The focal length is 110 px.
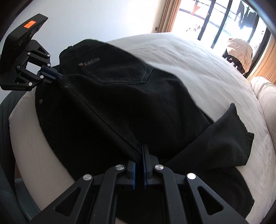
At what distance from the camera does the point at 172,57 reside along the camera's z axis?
32.2 cm

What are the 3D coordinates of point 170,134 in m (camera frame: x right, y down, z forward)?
(0.042, 0.020, 0.134)

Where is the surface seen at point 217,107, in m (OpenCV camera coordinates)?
(0.222, -0.032, 0.235)

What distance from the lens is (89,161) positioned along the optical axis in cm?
12.0

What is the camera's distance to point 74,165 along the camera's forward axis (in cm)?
11.5

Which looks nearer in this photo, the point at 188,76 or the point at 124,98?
the point at 124,98

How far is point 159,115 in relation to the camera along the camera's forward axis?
0.134 m

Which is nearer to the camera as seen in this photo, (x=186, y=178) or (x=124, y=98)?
(x=186, y=178)

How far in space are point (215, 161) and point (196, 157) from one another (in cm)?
5.0

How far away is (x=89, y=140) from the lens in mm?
132

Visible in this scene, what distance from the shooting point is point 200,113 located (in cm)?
15.9

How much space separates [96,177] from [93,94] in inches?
3.96

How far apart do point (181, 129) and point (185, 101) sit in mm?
47

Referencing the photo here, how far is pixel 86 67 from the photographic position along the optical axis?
175 millimetres

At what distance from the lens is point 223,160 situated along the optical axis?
0.433ft

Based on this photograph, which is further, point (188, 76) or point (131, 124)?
point (188, 76)

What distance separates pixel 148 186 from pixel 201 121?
140 mm
